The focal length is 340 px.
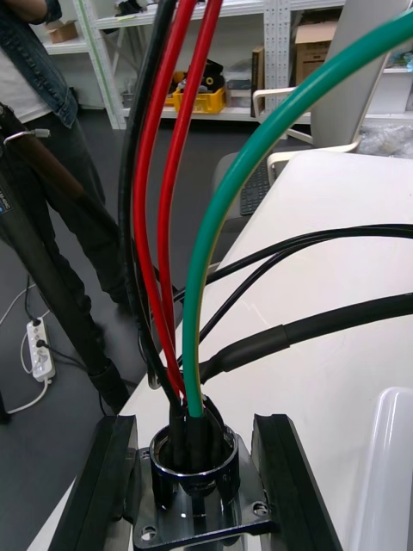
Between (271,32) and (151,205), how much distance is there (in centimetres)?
123.6

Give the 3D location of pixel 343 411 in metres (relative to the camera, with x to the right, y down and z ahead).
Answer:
(0.148, 0.145, 0.354)

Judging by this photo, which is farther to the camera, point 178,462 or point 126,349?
point 126,349

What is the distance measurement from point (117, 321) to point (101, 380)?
773 millimetres

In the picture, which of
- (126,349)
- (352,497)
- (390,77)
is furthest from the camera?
(390,77)

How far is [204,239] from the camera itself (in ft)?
0.228

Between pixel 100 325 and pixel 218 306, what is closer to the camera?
pixel 218 306

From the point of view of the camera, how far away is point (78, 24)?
2.496 meters

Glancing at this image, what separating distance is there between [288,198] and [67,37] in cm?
292.6

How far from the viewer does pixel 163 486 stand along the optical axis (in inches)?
3.39

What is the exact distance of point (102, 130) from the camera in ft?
9.562

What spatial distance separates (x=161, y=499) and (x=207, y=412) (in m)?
0.024

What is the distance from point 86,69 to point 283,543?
3.508 m

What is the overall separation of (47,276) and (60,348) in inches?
29.88

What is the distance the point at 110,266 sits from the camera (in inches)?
47.63

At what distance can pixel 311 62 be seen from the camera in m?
1.998

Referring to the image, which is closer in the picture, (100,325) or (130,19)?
(100,325)

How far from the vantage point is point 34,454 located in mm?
900

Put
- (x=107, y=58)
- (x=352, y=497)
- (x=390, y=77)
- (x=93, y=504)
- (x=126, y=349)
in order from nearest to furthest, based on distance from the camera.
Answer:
(x=93, y=504) < (x=352, y=497) < (x=126, y=349) < (x=390, y=77) < (x=107, y=58)

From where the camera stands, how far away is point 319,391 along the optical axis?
373 mm

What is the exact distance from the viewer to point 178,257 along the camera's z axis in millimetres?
1634

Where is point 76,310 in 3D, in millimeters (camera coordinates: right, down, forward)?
(-218, 62, 577)

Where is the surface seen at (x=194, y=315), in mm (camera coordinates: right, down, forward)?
(-2, 9, 77)
